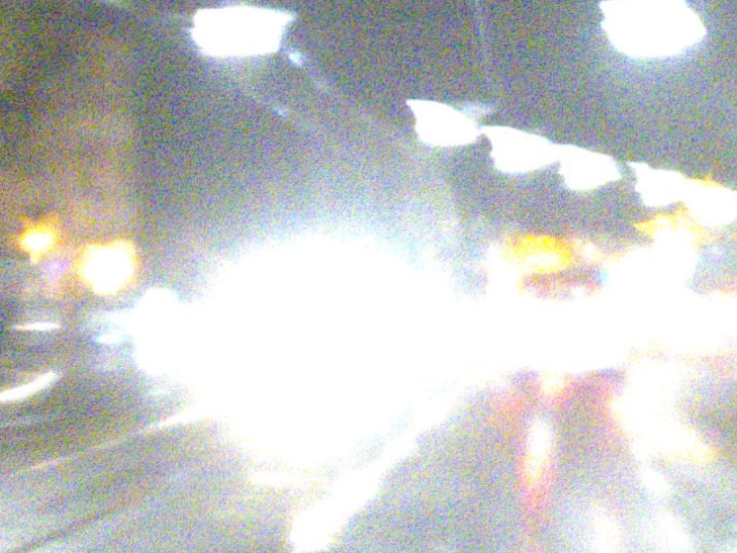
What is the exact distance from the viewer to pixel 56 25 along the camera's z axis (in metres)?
58.8

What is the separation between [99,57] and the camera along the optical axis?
193ft

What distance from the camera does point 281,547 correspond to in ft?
67.2

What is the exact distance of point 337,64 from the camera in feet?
117

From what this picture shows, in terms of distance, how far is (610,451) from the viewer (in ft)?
175

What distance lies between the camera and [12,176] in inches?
2362
